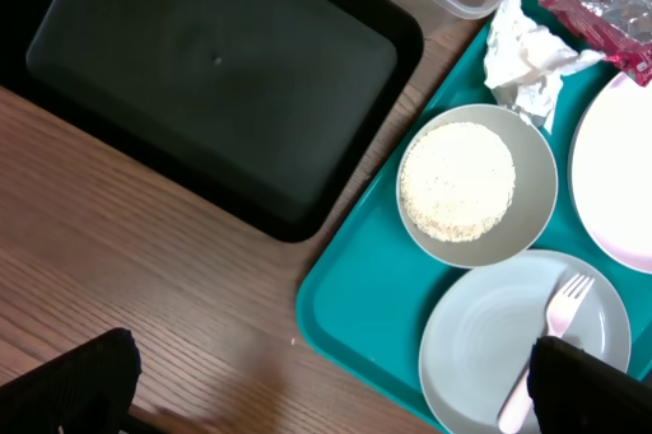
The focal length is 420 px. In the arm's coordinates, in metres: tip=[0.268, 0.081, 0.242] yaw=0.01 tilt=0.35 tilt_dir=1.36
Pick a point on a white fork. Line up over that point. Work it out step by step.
White fork: at (560, 311)
Going straight down, the gripper lands at: (310, 211)
Gap right in the picture ≈ 0.219 m
Gap up in the picture ≈ -0.087 m
Picture right, in the arm's axes = (cos(yaw), sin(yaw)) = (cos(0.01), sin(0.01)) = (1.000, 0.010)
Picture up, in the arm's axes = (-sin(yaw), cos(yaw)) = (-0.010, 1.000)
Move = gap right × picture right + gap up × picture up = 0.219 × (1.000, 0.010) + (-0.087) × (-0.010, 1.000) = (0.220, -0.085) m
Target = tip + move = (0.268, 0.081) + (0.220, -0.085) = (0.488, -0.004) m
Distance to move = √(0.220² + (-0.085)²) = 0.236 m
Lined up to begin with (within 0.02 m)? 0.236 ≥ 0.02, so no
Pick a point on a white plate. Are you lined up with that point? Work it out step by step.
White plate: at (488, 318)
Going straight down, the gripper lands at: (310, 211)
Gap right in the picture ≈ 0.156 m
Gap up in the picture ≈ -0.095 m
Picture right, in the arm's axes = (cos(yaw), sin(yaw)) = (cos(0.01), sin(0.01)) = (1.000, 0.010)
Picture up, in the arm's axes = (-sin(yaw), cos(yaw)) = (-0.010, 1.000)
Move = gap right × picture right + gap up × picture up = 0.156 × (1.000, 0.010) + (-0.095) × (-0.010, 1.000) = (0.157, -0.093) m
Target = tip + move = (0.268, 0.081) + (0.157, -0.093) = (0.425, -0.012) m
Distance to move = √(0.157² + (-0.093)²) = 0.182 m
Lined up (within 0.02 m)? 0.182 ≥ 0.02, so no
